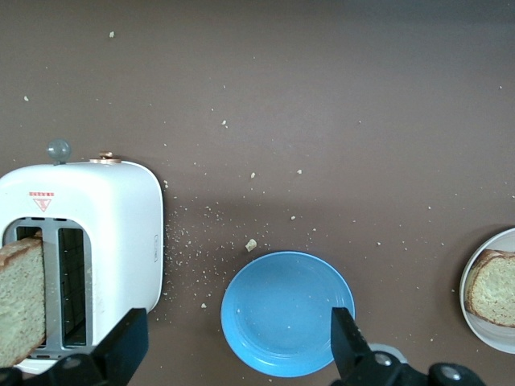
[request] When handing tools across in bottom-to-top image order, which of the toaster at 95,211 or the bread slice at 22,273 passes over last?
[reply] the toaster
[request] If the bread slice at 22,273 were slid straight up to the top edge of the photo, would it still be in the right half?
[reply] no
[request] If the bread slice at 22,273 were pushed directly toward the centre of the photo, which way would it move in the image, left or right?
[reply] right
